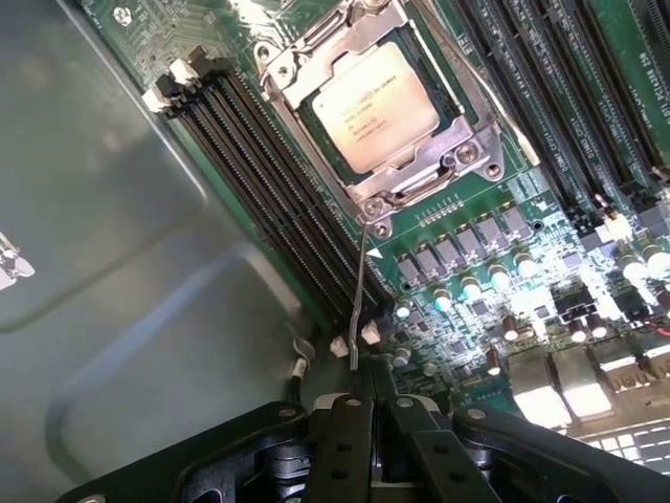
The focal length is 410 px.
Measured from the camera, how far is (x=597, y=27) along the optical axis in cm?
14.0

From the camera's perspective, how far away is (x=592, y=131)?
0.504 ft

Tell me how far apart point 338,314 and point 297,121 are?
0.102m

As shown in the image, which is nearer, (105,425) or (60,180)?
(105,425)

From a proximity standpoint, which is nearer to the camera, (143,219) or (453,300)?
(143,219)

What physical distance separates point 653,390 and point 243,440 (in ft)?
0.581

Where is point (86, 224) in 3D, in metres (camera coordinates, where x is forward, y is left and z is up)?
(0.147, 0.089, 0.011)

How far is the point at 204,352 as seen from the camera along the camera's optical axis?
0.168 meters

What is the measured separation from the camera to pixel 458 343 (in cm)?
21.3

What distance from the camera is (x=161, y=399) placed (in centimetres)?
14.3

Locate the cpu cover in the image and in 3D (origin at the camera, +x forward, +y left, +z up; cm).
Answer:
(419,162), at (17.1, -3.5, 3.9)

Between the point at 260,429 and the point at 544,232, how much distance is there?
14.5 centimetres

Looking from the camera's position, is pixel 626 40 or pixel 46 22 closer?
pixel 626 40

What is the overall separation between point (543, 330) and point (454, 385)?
0.057m

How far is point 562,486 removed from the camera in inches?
3.17

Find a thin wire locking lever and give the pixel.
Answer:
[358,305]

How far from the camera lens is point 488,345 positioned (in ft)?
0.686

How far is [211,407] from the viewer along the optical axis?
159 millimetres

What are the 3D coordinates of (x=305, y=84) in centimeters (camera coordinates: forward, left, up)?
(17.0, 1.2, 7.1)
